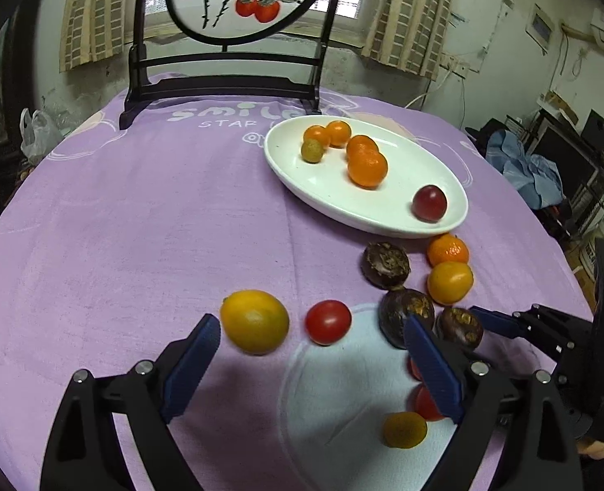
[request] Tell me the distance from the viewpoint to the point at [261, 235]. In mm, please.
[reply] Around 211 mm.
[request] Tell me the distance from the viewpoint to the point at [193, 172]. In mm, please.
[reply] Around 252 mm.
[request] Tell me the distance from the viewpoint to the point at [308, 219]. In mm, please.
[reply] Around 233 mm.
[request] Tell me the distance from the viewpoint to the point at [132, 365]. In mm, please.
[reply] Around 122 mm.
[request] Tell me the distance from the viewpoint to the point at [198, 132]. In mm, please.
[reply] Around 310 mm.
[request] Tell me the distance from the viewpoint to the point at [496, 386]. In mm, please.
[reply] Around 53 mm.
